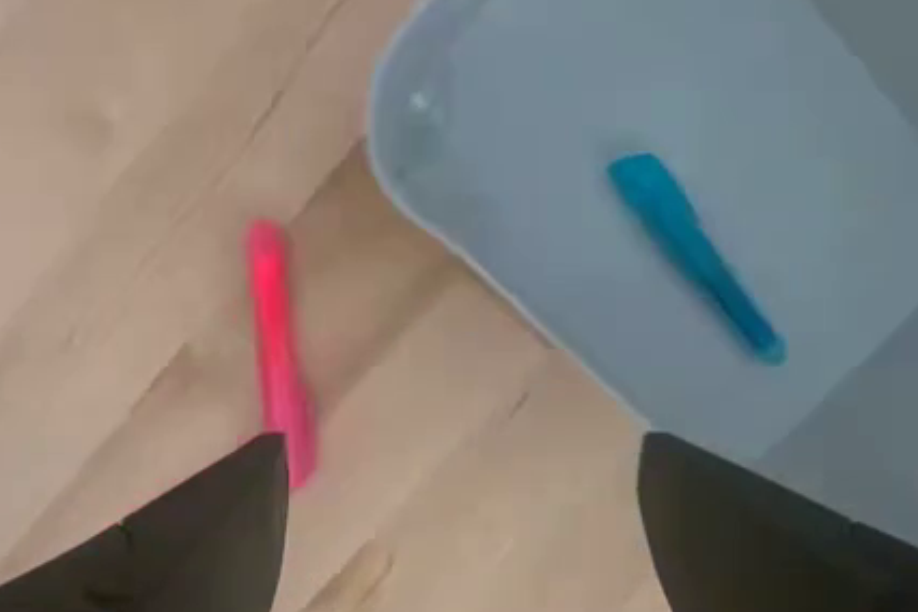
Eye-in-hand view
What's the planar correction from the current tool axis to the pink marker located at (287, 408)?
Left: 4.9 centimeters / down: 4.4 centimeters.
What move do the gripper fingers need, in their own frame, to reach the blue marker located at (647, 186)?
Right: 6.4 centimeters / up: 2.6 centimeters / forward: 12.5 centimeters.
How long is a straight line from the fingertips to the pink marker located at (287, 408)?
Roughly 12.9 centimeters.
